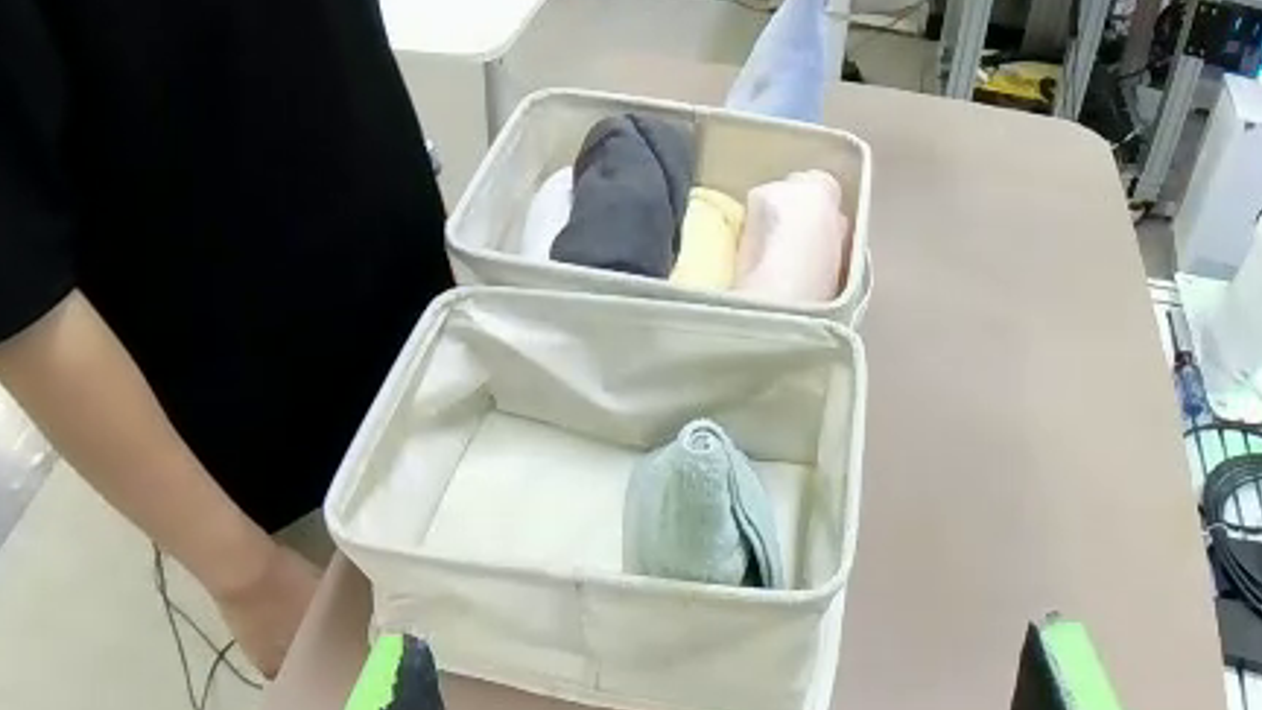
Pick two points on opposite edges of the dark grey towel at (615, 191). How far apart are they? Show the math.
Physical size ≈ 8.0 cm
Endpoints: (577, 184), (683, 206)
Size in pixels = sqrt((683 - 577)^2 + (206 - 184)^2) = 108 px
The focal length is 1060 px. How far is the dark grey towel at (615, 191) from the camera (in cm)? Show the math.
Distance from the camera = focal length * physical size / size in pixels = 1060 * 8.0 / 108 = 78.5 cm
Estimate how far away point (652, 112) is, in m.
0.835
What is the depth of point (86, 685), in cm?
146.2
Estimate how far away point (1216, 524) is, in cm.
89.9
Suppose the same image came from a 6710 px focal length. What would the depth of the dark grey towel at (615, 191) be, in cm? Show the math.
Distance from the camera = focal length * physical size / size in pixels = 6710 * 8.0 / 108 = 497.0 cm
